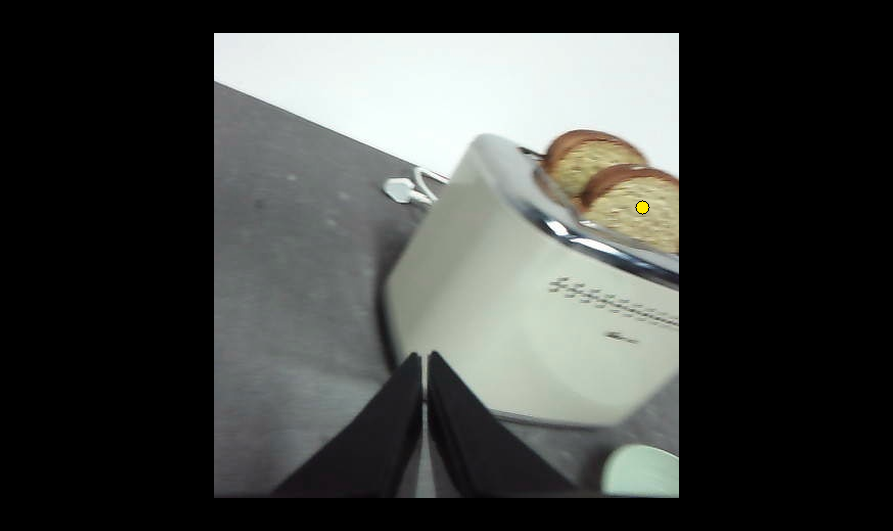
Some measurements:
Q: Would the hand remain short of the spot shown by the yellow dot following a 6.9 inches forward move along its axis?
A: Yes
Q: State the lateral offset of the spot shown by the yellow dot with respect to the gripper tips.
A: 6.1 inches to the right
